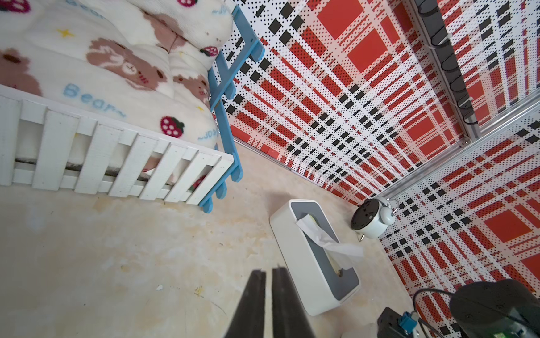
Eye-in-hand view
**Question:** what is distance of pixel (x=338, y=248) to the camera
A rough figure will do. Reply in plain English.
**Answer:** In camera coordinates, pixel (x=338, y=248) has a depth of 14 inches.

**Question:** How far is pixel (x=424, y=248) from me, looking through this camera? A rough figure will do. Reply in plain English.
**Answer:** Looking through the camera, pixel (x=424, y=248) is about 30 inches away.

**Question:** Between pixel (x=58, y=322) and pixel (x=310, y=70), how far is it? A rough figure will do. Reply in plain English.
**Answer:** The 3D distance between pixel (x=310, y=70) and pixel (x=58, y=322) comes to 21 inches.

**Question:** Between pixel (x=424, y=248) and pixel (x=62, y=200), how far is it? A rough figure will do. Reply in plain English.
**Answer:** The distance from pixel (x=62, y=200) to pixel (x=424, y=248) is 38 inches.

